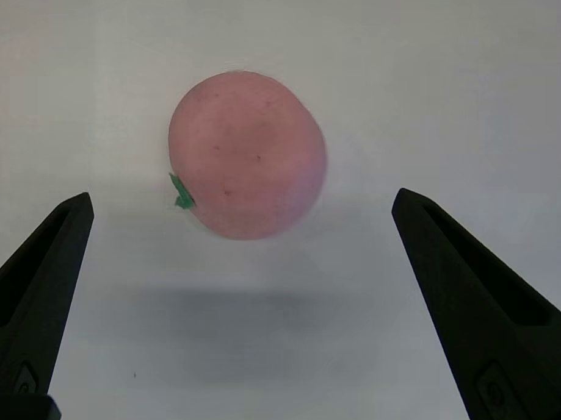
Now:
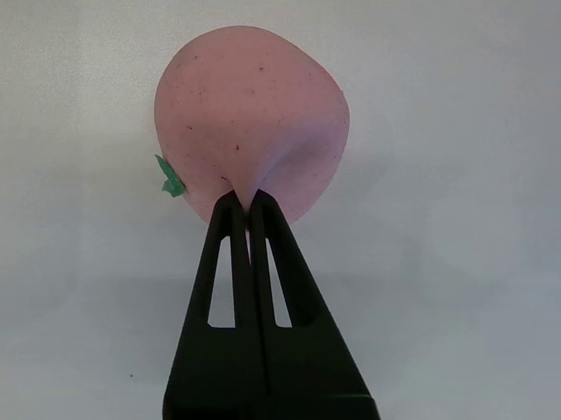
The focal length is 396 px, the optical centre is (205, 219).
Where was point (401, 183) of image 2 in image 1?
[368, 209]
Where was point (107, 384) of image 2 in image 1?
[109, 394]
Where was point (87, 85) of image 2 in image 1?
[96, 127]
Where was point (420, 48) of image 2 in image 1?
[378, 95]
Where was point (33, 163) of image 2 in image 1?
[48, 194]
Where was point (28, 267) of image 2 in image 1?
hidden
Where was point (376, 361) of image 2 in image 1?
[355, 369]
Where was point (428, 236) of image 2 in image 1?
[394, 255]
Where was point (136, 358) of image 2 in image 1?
[136, 368]
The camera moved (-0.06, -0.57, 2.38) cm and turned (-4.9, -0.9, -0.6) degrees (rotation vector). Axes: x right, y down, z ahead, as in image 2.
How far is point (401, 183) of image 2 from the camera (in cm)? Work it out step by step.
In image 1: (368, 209)
Lens distortion: small
Corrected for the turn = (368, 209) rotated by (4.9, 0.9, 0.6) degrees = (377, 177)
Shift in x = 377 − 401 = -24 px
Pixels from centre = 377 − 205 = 172 px
Depth = (focal length × move right − pixels from centre × move ahead) / shift = (396 × (-0.06) − 172 × 2.38) / (-24) = (-23.76 − 409.36) / (-24) = -433.12 / (-24) = 18.0 cm
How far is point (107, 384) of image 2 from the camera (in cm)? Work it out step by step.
In image 1: (109, 394)
Lens distortion: small
Corrected for the turn = (109, 394) rotated by (4.9, 0.9, 0.6) degrees = (117, 353)
Shift in y = 353 − 384 = -31 px
Pixels from centre = 353 − 219 = 134 px
Depth = (focal length × move down − pixels from centre × move ahead) / shift = (396 × (-0.57) − 134 × 2.38) / (-31) = (-225.72 − 318.92) / (-31) = -544.64 / (-31) = 17.6 cm
